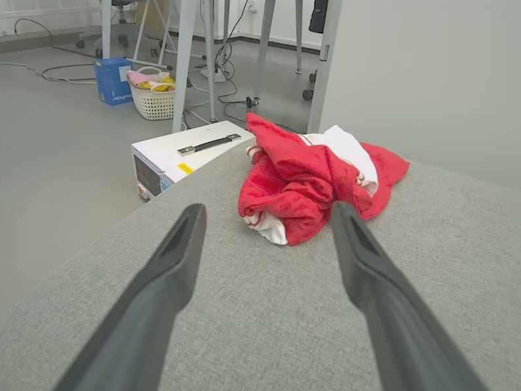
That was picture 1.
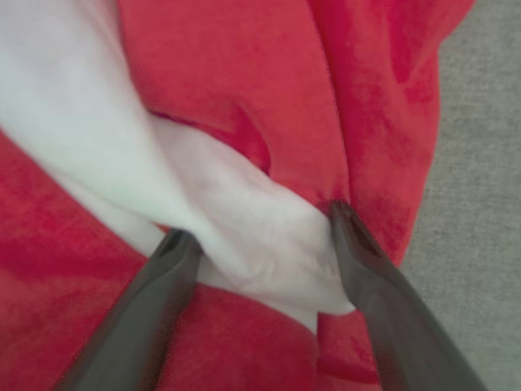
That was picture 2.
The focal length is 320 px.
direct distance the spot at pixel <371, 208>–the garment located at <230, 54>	6 cm
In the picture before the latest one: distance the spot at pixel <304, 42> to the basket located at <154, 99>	187 cm
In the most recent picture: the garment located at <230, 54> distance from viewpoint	8 cm
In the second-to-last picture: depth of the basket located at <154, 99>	130 cm
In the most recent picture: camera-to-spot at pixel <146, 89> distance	8 cm
